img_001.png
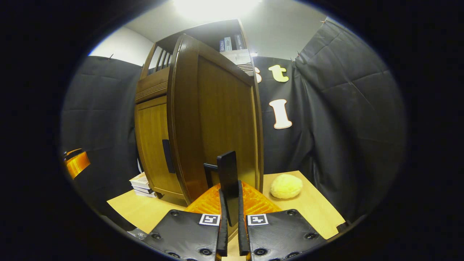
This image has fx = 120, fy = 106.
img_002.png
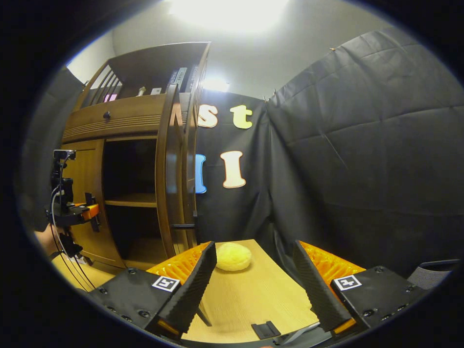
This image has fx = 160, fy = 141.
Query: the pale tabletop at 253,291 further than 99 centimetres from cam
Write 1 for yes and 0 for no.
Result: 0
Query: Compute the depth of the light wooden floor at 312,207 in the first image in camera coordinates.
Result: Approx. 34.7 centimetres.
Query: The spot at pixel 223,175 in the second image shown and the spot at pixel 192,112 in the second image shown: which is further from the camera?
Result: The spot at pixel 223,175 in the second image shown.
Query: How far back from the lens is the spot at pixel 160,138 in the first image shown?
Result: Approx. 40.5 centimetres.
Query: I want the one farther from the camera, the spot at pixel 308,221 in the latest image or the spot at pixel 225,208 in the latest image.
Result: The spot at pixel 225,208 in the latest image.
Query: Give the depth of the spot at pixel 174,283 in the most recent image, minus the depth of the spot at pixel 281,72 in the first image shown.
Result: -100.2 centimetres.
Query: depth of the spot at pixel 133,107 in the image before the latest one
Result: Approx. 40.8 centimetres.
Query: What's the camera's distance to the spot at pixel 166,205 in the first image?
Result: Approx. 43.5 centimetres.
